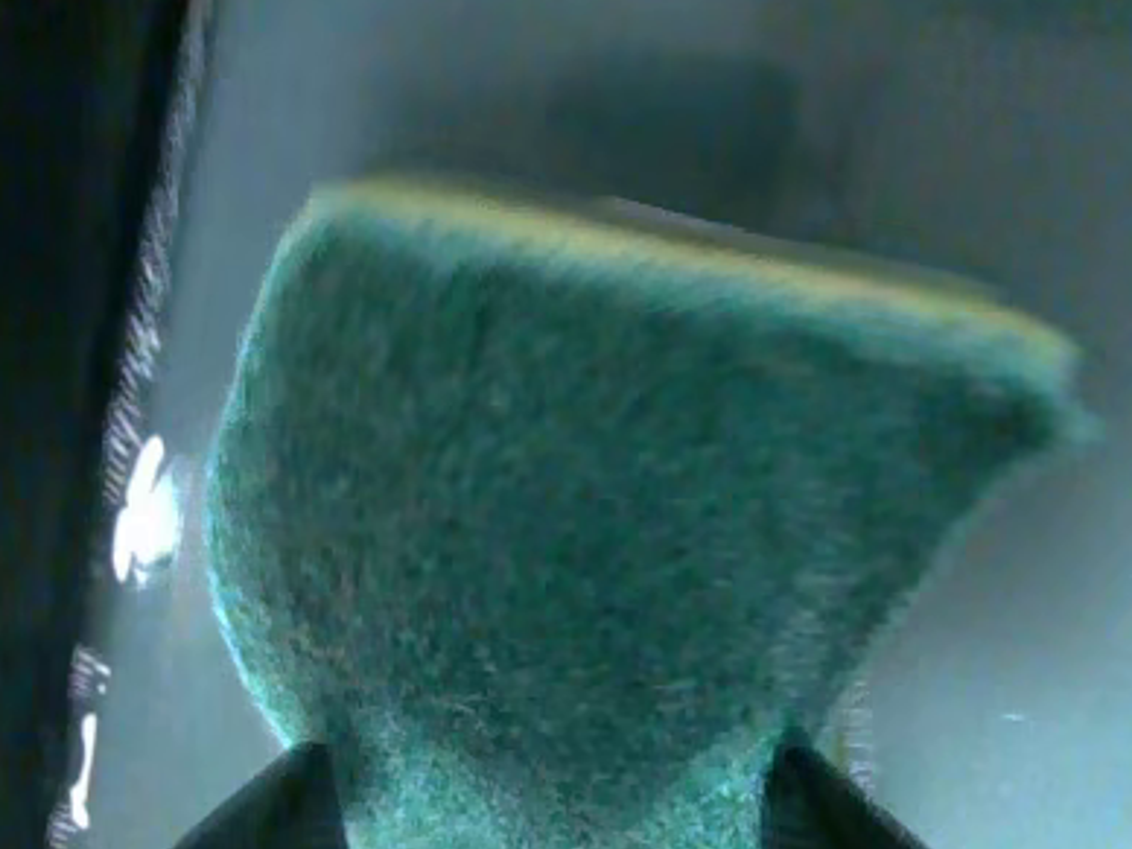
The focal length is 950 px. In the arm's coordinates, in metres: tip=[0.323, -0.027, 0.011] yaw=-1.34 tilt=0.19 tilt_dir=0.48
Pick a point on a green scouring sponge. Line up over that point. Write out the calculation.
Green scouring sponge: pixel (605, 494)
Spot straight below the gripper: (544, 799)
Gap right in the image ~ 0.006 m
Gap up in the image ~ 0.033 m
Image right, in the arm's axes = (cos(yaw), sin(yaw)) = (cos(-1.34), sin(-1.34)) = (0.229, -0.973)
Image up, in the arm's axes = (-sin(yaw), cos(yaw)) = (0.973, 0.229)
Move = gap right * image right + gap up * image up = 0.006 * (0.229, -0.973) + 0.033 * (0.973, 0.229) = (0.033, 0.002) m
Target = tip + move = (0.323, -0.027) + (0.033, 0.002) = (0.356, -0.025) m
Length of the move = sqrt(0.033**2 + 0.002**2) = 0.033 m
Lined up to begin with (within 0.02 m)? 0.033 >= 0.02, so no
